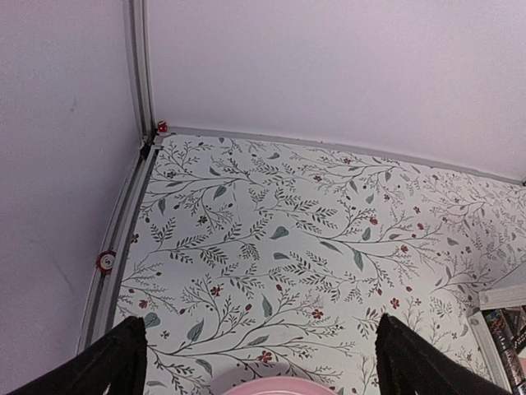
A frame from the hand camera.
Operator: How far forward, along the gripper's axis, is the pink plate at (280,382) from the tips of the jaws in centimeters? No need to be exact. Digits only.
Robot: 9
Operator: need to line the fingers up with the pink plate, which way, left or right?
Robot: right
Operator: In the gripper's camera frame: up or down to point at the pink plate?
Robot: down
